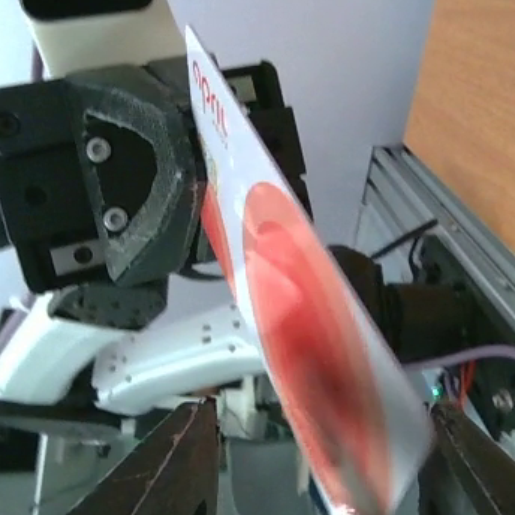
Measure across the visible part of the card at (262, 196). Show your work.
Physical span ≈ 8.6 cm
Edge pixels: (189, 27), (397, 507)
Apparent span = sqrt((397 - 189)^2 + (507 - 27)^2) = 523 px
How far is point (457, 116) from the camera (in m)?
0.527
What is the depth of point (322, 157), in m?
0.734
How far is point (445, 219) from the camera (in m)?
0.534
